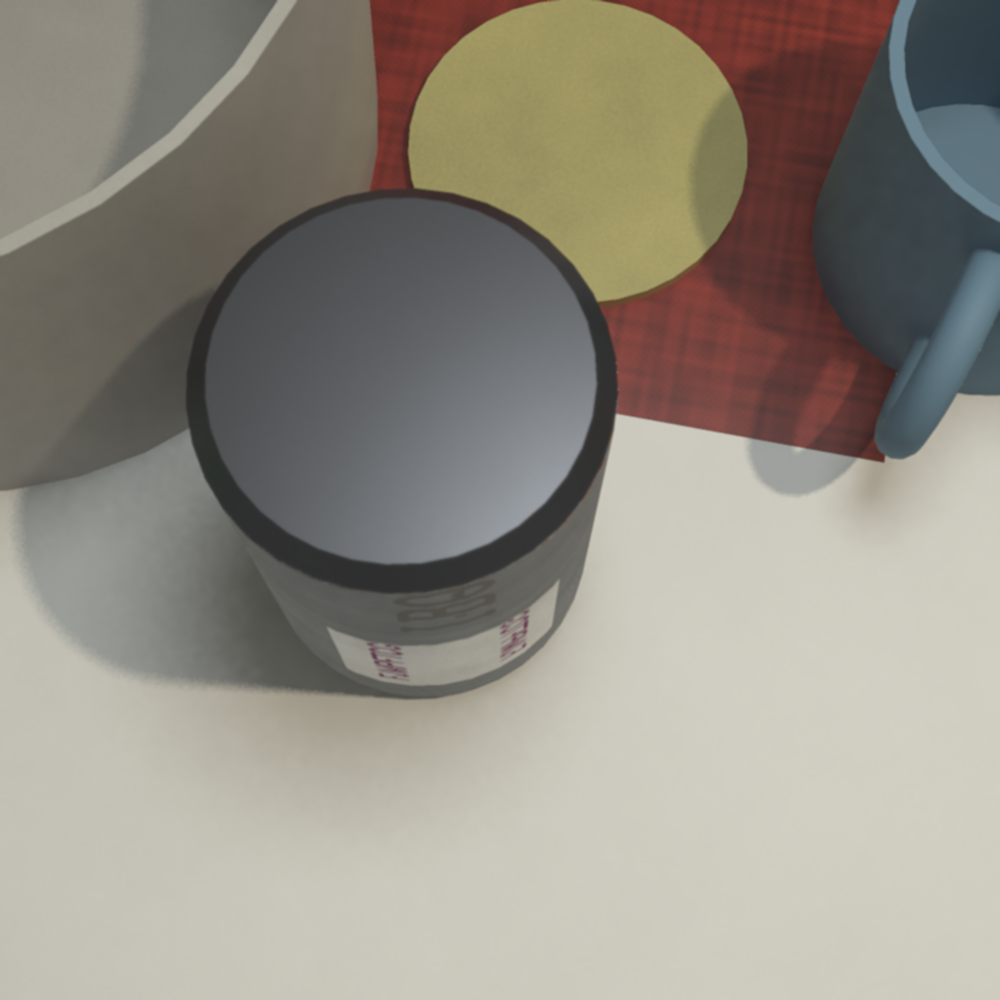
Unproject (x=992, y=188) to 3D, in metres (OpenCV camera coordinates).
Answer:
(0.123, -0.078, 0.394)

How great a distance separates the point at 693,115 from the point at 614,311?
56mm

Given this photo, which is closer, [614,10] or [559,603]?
[559,603]

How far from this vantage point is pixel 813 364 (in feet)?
1.262

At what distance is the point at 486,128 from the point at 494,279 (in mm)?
139

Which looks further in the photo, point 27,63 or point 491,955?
point 27,63

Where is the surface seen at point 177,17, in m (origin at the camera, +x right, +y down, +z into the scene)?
(-0.083, -0.124, 0.407)

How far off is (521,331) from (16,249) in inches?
3.41

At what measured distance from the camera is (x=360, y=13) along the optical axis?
1.106 ft

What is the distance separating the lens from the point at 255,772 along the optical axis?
35.6cm

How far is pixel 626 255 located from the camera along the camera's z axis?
388 mm

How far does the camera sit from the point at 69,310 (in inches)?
11.65

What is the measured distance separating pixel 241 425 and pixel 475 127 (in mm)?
162

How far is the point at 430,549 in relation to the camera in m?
0.258

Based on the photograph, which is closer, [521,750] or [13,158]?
[521,750]

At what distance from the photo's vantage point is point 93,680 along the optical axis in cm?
36.2

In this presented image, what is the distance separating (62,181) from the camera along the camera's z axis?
394 millimetres
